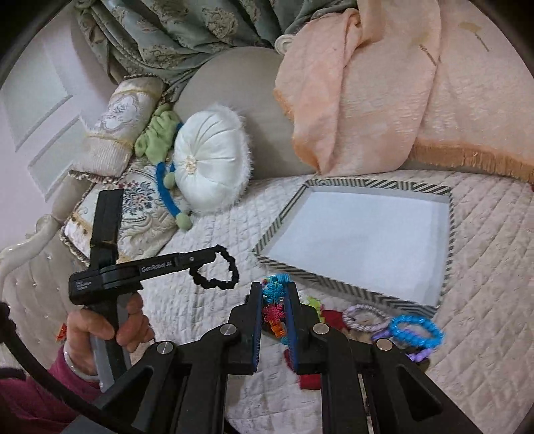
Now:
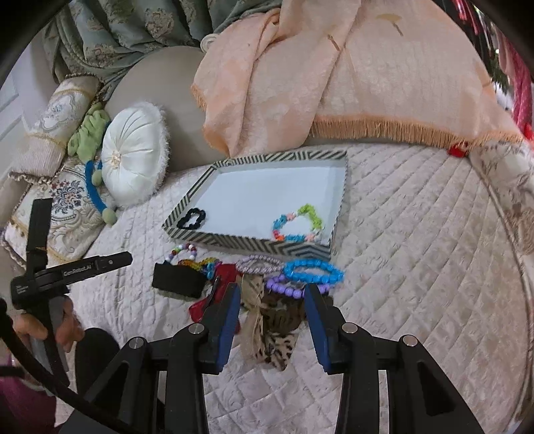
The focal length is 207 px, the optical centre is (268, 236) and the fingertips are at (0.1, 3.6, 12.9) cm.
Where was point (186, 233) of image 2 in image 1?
[282, 265]
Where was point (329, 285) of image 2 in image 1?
[431, 349]
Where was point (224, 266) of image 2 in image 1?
[328, 313]
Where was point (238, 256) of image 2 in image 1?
[340, 300]
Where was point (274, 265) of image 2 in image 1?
[380, 319]
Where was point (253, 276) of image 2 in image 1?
[362, 332]
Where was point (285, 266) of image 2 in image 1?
[391, 321]
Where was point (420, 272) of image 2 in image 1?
[502, 337]
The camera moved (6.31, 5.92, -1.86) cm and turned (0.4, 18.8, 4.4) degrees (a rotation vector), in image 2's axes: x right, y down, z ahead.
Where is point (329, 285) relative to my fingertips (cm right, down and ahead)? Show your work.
Same point in image 1: (431, 349)
Lens distortion: too large to triangulate
Estimated depth ≈ 21.7 cm
Right of the camera ≈ 6.7 cm
Down from the camera ≈ 5.3 cm
Offset = (right, down, depth) - fingertips = (6.7, 5.3, 21.7) - (0.1, 3.6, 12.9) = (6.6, 1.7, 8.8) cm
Between the fingers? no
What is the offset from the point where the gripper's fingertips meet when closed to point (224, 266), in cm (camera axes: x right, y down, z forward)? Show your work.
Same point in image 1: (328, 313)
Lens distortion: too large to triangulate
Estimated depth ≈ 28.2 cm
Right of the camera ≈ -6.2 cm
Down from the camera ≈ 4.2 cm
Offset = (right, down, depth) - fingertips = (-6.2, 4.2, 28.2) - (0.1, 3.6, 12.9) = (-6.3, 0.6, 15.3) cm
Between the fingers? no
